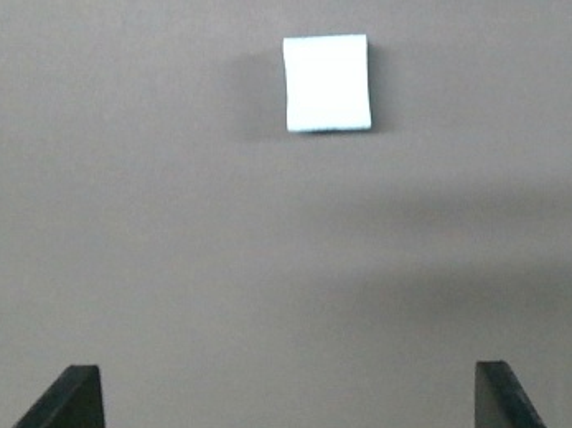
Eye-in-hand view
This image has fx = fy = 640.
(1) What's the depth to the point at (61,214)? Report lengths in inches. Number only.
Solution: 20.5
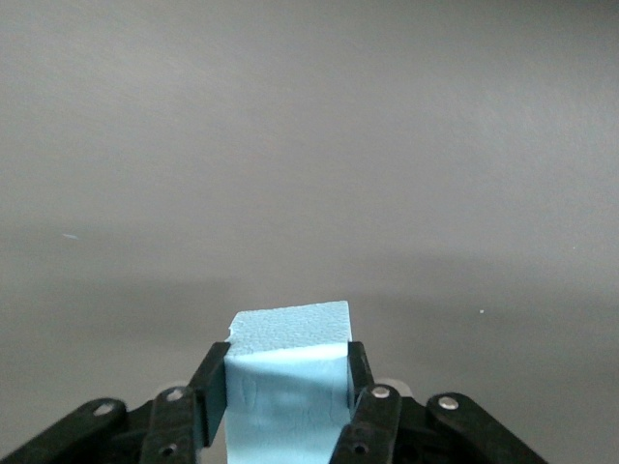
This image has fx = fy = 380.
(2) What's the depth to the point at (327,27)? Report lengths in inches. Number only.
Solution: 13.2
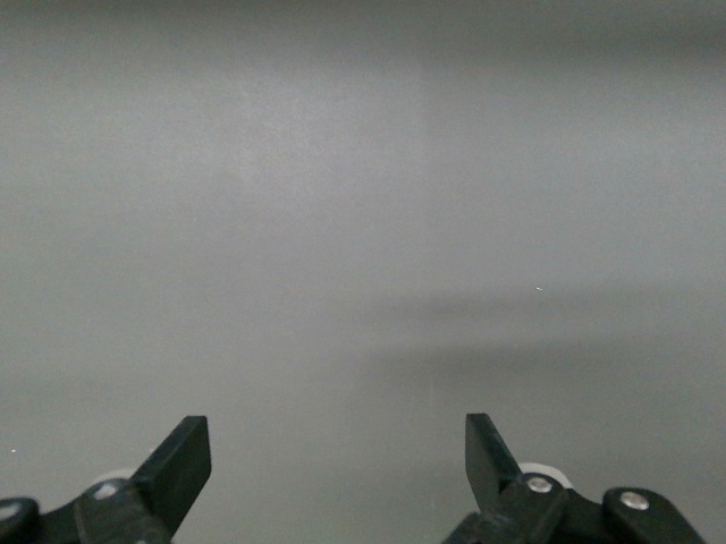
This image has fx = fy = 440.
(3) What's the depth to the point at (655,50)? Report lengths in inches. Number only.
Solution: 19.5
